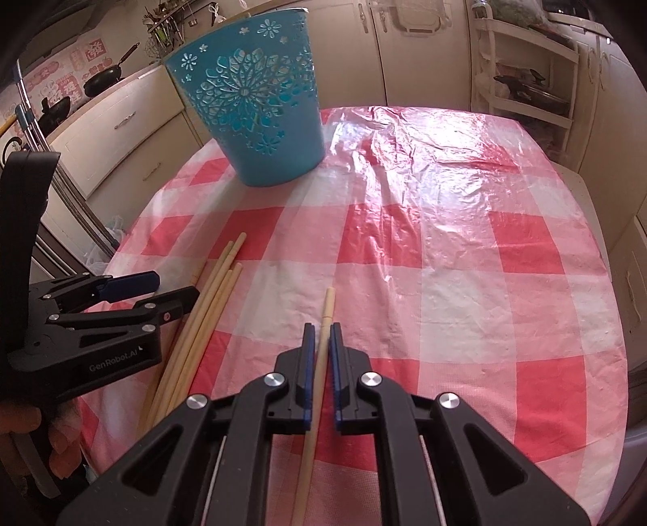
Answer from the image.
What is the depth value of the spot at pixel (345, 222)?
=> around 17.8 centimeters
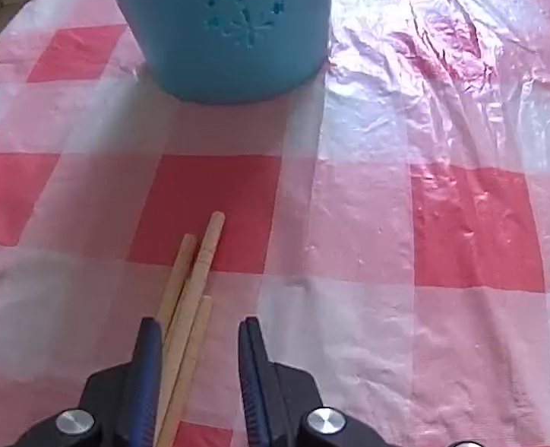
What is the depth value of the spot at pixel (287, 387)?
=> around 9.3 centimeters
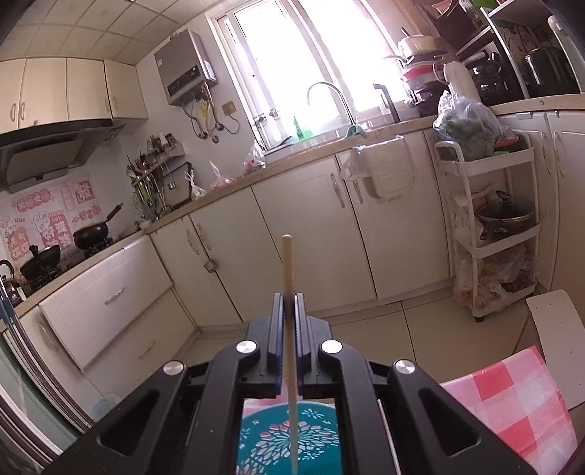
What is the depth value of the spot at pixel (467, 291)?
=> around 69.3 centimeters
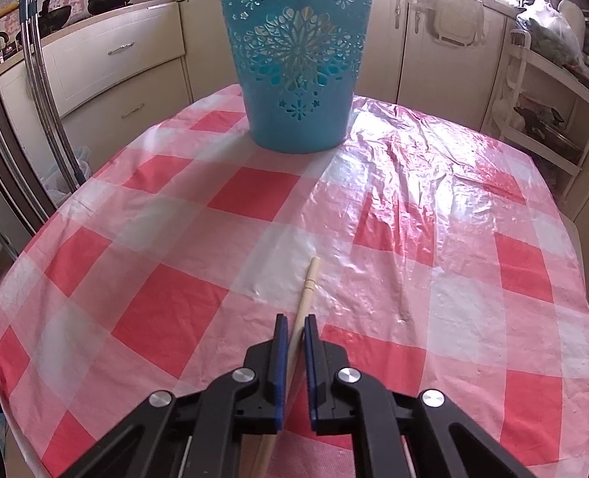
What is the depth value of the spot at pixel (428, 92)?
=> around 84.7 centimeters
